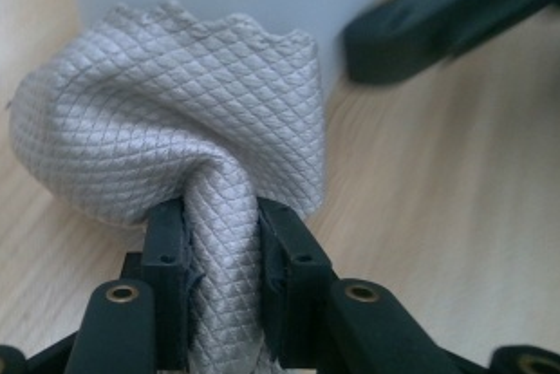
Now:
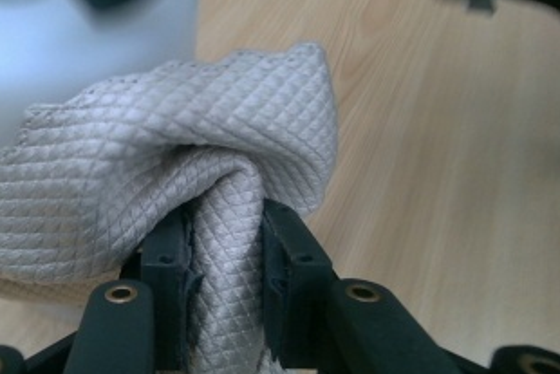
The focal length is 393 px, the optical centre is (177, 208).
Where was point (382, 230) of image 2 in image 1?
[431, 108]
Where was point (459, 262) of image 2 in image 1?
[503, 137]
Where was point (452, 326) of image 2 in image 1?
[497, 187]
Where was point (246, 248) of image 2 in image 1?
moved
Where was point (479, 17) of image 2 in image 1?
out of view
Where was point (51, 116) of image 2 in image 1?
out of view
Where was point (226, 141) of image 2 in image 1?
moved
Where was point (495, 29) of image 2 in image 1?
out of view
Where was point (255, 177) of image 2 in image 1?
moved
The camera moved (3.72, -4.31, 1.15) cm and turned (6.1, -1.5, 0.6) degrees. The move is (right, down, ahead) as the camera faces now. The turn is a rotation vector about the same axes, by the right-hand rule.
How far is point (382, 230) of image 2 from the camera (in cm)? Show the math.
In image 1: (431, 108)
Lens distortion: small
Corrected for the turn = (431, 108) rotated by (-6.1, 1.5, -0.6) degrees = (439, 148)
Parallax in y = 148 - 230 = -82 px
Pixels from centre = 148 - 208 = -60 px
Depth = (focal length * move down - pixels from centre * move ahead) / parallax = (393 * (-4.31) - (-60) * 1.15) / (-82) = (-1693.83 - (-69)) / (-82) = -1624.83 / (-82) = 19.8 cm
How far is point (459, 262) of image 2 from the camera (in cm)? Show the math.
In image 1: (503, 137)
Lens distortion: small
Corrected for the turn = (503, 137) rotated by (-6.1, 1.5, -0.6) degrees = (515, 175)
Parallax in y = 175 - 262 = -87 px
Pixels from centre = 175 - 208 = -33 px
Depth = (focal length * move down - pixels from centre * move ahead) / parallax = (393 * (-4.31) - (-33) * 1.15) / (-87) = (-1693.83 - (-37.95)) / (-87) = -1655.88 / (-87) = 19.0 cm
